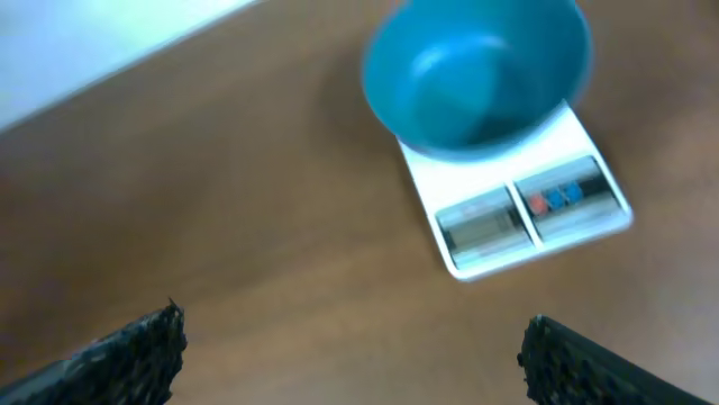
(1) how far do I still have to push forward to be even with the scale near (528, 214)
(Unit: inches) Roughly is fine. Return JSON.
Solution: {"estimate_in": 8}
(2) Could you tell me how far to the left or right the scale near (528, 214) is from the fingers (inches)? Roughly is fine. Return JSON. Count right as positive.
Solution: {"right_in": 6}
